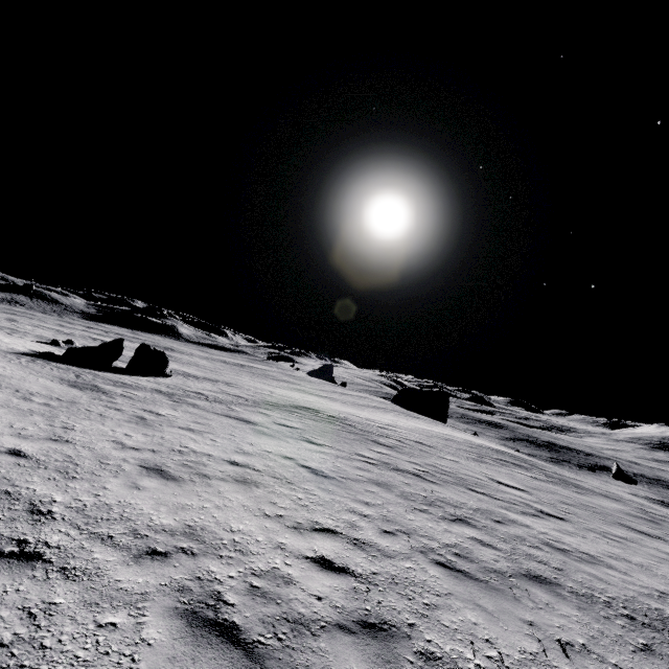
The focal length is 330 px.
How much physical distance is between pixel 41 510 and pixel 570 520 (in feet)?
46.0

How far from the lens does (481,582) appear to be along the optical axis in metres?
5.42

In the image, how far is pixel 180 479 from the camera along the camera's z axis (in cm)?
653

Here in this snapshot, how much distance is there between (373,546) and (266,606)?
2.55 metres

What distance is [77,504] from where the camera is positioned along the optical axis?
190 inches

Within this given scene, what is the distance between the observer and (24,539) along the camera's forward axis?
3.86 m

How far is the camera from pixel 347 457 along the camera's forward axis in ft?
37.8

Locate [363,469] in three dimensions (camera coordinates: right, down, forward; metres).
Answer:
(0.90, 4.23, 10.45)

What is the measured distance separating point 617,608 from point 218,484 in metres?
7.48

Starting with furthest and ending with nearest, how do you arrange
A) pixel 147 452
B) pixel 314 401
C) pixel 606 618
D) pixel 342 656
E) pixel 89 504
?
1. pixel 314 401
2. pixel 147 452
3. pixel 606 618
4. pixel 89 504
5. pixel 342 656

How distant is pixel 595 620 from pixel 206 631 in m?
5.90

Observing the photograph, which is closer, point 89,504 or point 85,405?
point 89,504

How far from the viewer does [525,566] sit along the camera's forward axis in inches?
255

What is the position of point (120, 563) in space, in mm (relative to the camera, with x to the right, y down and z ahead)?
(-2458, 2638, 3846)

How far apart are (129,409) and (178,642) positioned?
9.88 m

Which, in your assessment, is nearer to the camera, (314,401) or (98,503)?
(98,503)

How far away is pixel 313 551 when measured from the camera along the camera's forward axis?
510 cm

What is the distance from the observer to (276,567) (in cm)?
449

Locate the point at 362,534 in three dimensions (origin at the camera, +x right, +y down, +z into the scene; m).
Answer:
(0.50, 3.64, 6.08)

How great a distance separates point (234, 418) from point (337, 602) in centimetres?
1073

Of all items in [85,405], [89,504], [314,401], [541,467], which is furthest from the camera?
[314,401]

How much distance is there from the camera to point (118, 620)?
3.11 meters

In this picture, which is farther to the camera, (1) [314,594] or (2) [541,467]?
(2) [541,467]
